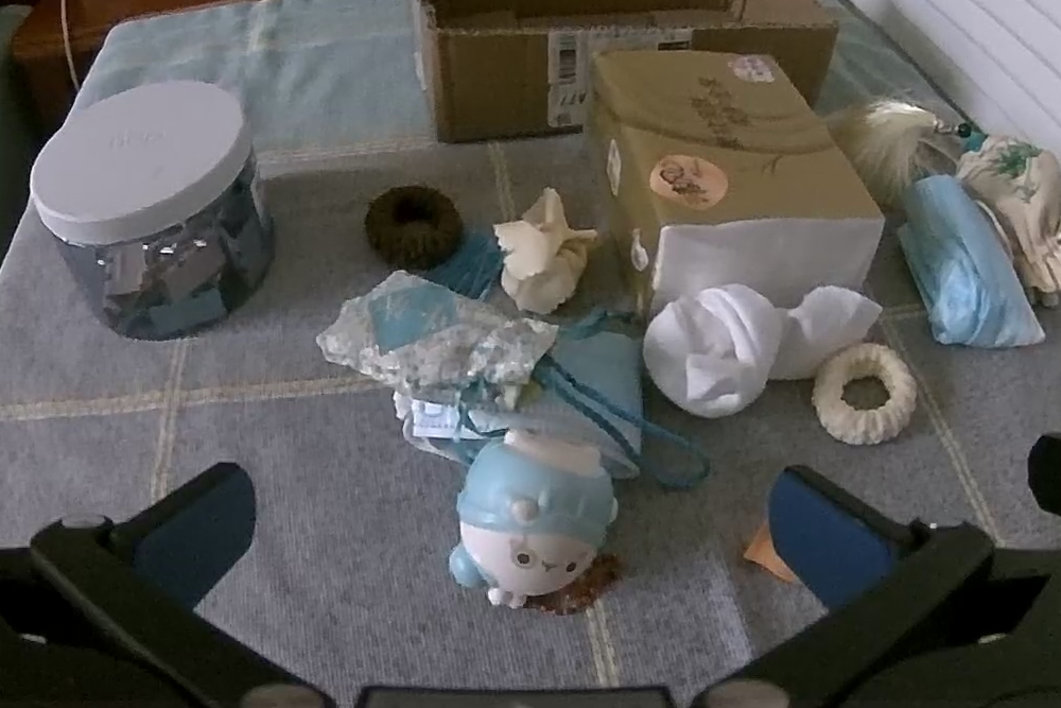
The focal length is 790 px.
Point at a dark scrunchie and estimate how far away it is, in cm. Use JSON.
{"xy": [414, 225], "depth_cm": 36.2}
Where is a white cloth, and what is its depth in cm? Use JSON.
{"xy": [714, 344], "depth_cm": 27.5}
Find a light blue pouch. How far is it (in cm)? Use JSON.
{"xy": [956, 258], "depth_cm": 30.6}
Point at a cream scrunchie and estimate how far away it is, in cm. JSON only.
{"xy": [855, 426], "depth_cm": 27.2}
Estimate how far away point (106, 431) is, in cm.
28.2
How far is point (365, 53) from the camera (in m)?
0.483
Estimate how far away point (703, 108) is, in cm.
32.9
